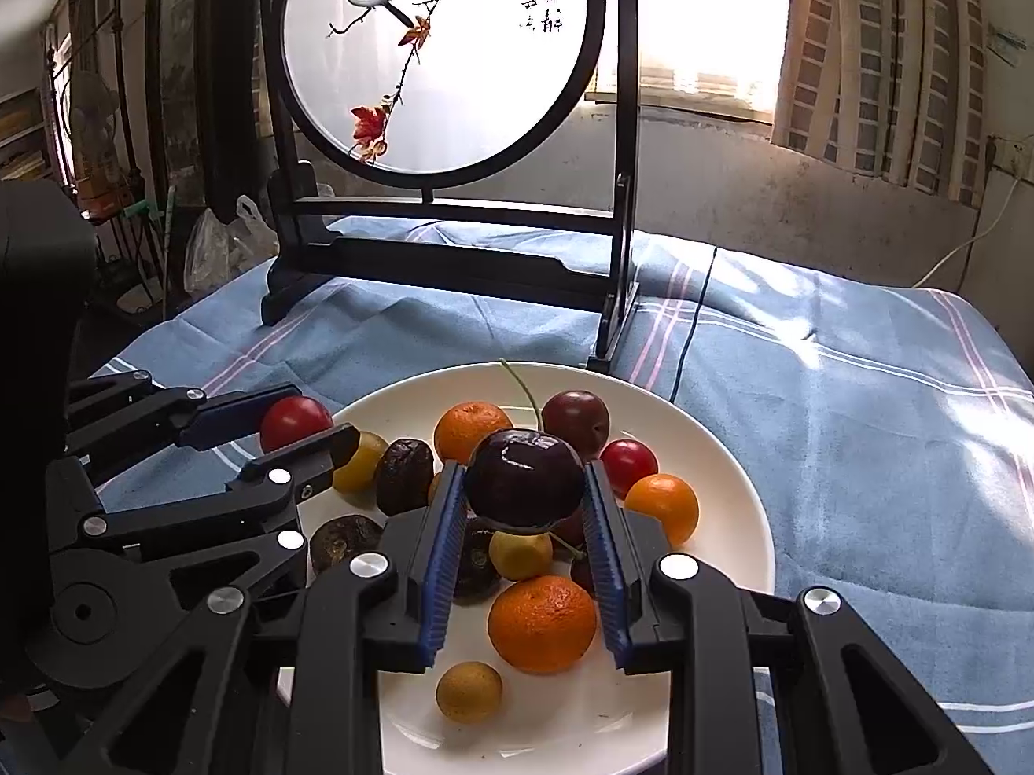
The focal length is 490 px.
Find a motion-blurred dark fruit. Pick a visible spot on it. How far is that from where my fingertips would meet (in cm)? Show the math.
Where the fingertips would meet: at (529, 486), depth ≈ 12.9 cm
Motion-blurred dark fruit: at (576, 415), depth ≈ 26.9 cm
Ahead = object depth − fingertip depth = 26.9 − 12.9 = 14.0 cm
Right of the fingertips ≈ 2.8 cm
Down from the fingertips ≈ -0.2 cm
Total distance = √(ahead² + right² + down²) = √(14.0² + 2.8² + (-0.2)²) = 14.3 cm
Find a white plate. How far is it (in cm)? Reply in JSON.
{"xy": [581, 731], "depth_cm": 14.9}
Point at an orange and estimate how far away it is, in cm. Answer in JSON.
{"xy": [542, 624], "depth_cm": 16.6}
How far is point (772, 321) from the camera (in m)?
0.420
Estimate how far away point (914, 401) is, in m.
0.309
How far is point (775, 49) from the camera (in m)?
0.728
